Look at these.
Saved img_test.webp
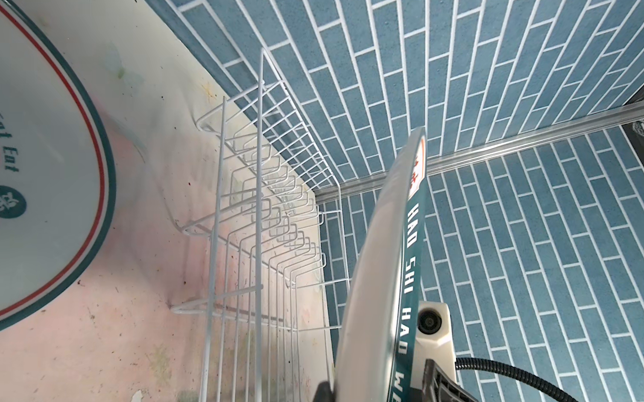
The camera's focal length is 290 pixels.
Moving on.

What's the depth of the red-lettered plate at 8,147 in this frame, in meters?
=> around 0.194 m
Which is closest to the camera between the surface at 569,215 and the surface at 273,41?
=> the surface at 273,41
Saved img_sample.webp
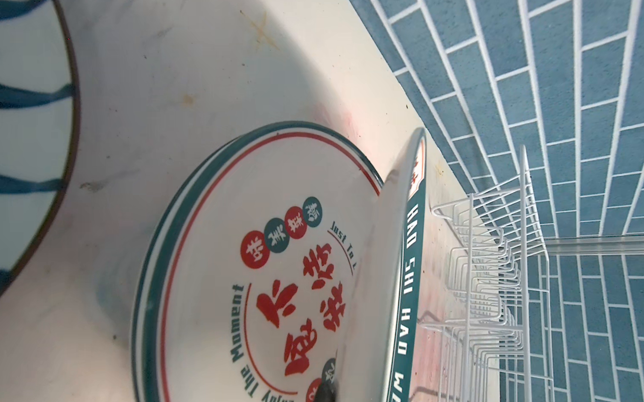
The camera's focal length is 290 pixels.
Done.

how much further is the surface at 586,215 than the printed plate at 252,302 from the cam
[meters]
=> around 0.431 m
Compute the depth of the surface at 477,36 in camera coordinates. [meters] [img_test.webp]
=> around 0.491 m
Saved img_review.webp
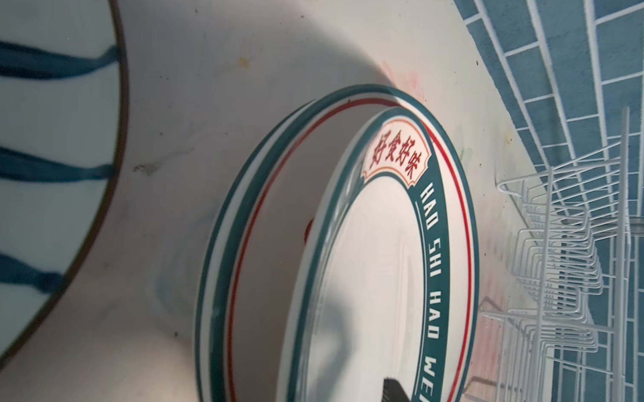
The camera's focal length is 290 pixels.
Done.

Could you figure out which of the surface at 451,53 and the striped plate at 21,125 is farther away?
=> the surface at 451,53
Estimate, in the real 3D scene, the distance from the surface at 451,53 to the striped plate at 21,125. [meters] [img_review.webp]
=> around 0.299 m
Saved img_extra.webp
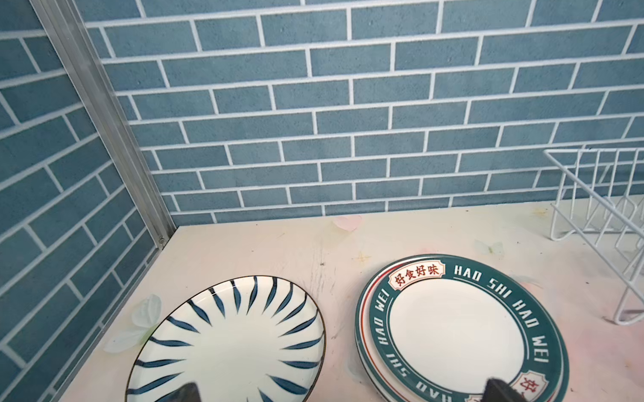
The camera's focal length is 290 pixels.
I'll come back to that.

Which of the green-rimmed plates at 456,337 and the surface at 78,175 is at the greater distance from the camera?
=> the surface at 78,175
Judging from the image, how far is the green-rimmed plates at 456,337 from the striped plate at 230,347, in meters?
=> around 0.254 m
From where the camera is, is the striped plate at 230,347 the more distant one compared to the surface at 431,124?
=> no
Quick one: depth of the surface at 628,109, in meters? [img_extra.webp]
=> around 0.456 m
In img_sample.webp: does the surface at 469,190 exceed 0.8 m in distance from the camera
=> no
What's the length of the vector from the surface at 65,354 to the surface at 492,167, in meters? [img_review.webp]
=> around 0.389 m
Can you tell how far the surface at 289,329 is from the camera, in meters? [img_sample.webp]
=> around 0.164 m
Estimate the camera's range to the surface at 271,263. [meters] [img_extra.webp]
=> around 0.445 m
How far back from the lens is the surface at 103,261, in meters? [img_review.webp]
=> around 0.097 m
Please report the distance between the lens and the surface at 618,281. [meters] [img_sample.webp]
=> around 0.605 m
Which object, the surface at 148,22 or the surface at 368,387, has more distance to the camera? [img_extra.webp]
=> the surface at 148,22
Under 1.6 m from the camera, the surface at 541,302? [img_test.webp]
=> yes
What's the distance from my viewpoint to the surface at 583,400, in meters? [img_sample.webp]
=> around 0.560 m
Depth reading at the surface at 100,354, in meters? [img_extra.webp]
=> around 0.345 m
